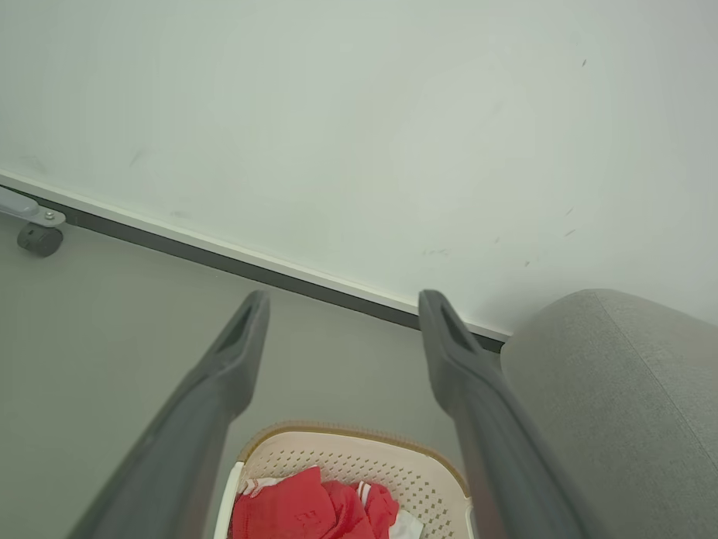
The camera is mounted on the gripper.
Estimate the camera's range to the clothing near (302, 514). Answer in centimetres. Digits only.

41.0

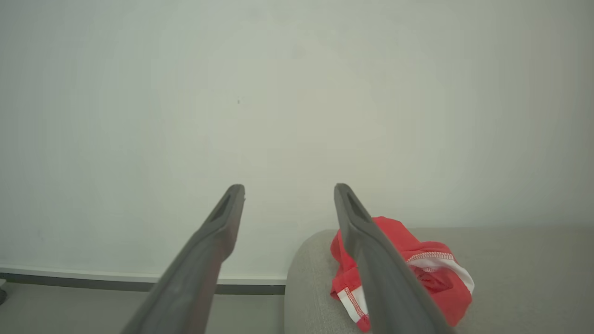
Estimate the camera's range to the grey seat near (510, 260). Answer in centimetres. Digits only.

39.2

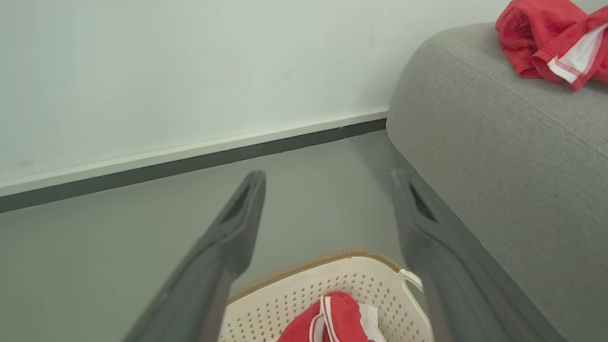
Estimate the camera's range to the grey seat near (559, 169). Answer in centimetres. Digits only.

35.3

